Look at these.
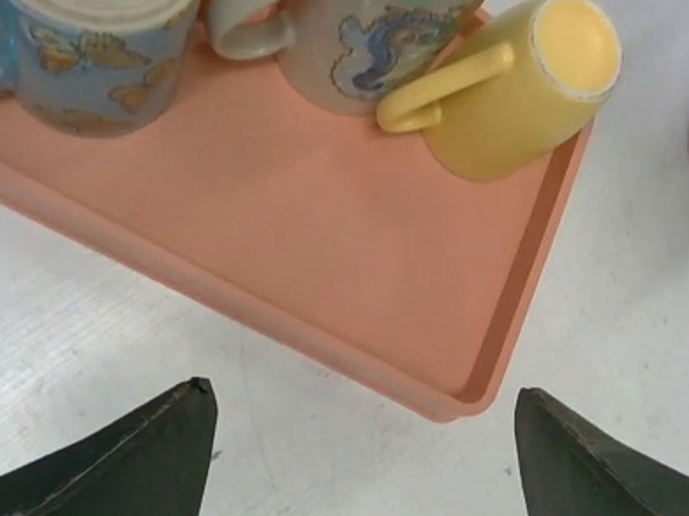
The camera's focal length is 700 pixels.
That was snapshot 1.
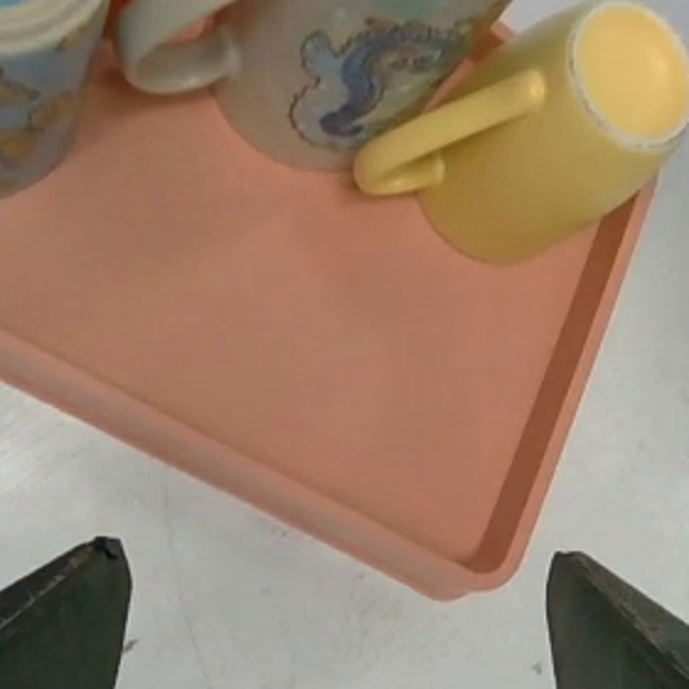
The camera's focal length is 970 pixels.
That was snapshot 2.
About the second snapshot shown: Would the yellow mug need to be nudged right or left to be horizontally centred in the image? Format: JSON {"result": "left"}
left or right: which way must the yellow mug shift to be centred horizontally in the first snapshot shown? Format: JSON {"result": "left"}
